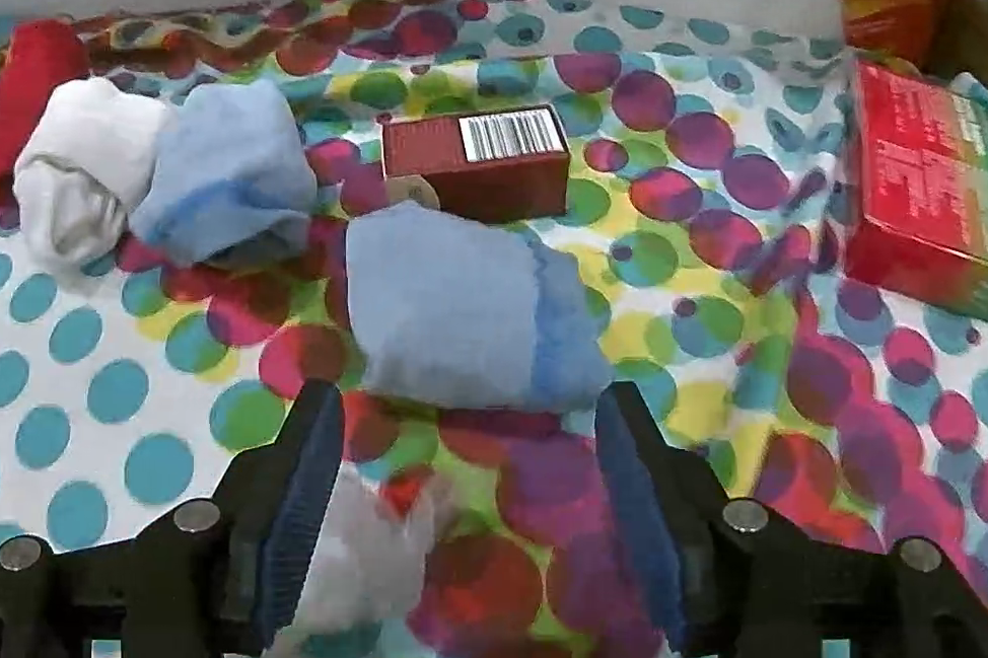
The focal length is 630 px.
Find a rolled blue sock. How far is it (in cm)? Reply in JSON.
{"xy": [470, 316], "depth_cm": 15.0}
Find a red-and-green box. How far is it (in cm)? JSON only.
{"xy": [933, 208], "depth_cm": 17.6}
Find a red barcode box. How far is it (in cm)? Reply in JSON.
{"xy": [475, 161], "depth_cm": 20.1}
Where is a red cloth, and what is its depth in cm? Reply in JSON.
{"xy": [26, 105], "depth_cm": 22.7}
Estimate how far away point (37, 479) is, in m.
0.157
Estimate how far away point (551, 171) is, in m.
0.205
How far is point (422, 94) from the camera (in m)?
0.254
